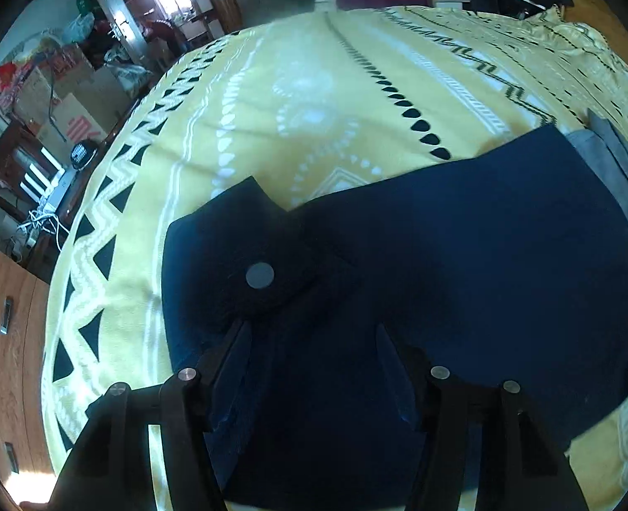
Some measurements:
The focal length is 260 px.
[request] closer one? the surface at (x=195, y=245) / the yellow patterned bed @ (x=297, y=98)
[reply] surface at (x=195, y=245)
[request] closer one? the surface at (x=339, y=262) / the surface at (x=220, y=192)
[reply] surface at (x=339, y=262)
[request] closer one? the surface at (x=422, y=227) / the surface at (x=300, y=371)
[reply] surface at (x=300, y=371)
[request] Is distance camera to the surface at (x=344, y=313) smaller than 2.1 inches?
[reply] no
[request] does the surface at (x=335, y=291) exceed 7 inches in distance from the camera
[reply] no
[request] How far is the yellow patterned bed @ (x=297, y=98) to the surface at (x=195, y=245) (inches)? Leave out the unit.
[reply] 7.8
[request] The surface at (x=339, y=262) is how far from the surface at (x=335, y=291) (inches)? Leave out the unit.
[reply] 0.7
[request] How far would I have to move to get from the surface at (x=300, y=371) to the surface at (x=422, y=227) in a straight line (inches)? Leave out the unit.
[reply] 4.4
